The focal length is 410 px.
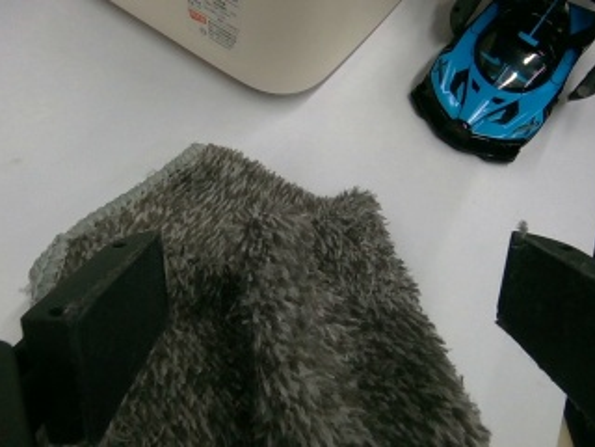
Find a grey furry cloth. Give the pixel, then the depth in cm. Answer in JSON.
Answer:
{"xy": [276, 308], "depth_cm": 10.0}

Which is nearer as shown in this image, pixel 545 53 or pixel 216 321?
pixel 216 321

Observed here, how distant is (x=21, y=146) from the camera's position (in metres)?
0.180

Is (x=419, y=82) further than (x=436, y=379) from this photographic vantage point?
Yes

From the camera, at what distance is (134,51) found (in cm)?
21.5

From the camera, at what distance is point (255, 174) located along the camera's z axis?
0.580ft

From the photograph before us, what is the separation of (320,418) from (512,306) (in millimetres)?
51

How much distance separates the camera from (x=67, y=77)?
0.201m

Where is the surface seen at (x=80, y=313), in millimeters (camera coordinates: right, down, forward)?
(-34, 14, 62)

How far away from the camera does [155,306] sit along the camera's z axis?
90mm

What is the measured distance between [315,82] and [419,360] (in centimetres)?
15.3

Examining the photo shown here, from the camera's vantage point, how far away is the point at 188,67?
21.6 centimetres

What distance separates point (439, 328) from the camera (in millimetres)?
173

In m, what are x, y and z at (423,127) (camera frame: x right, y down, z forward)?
(0.070, -0.053, 0.223)

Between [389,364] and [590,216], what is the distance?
0.171 meters

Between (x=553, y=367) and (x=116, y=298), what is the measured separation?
86mm

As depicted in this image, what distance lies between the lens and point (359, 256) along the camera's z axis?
0.134m
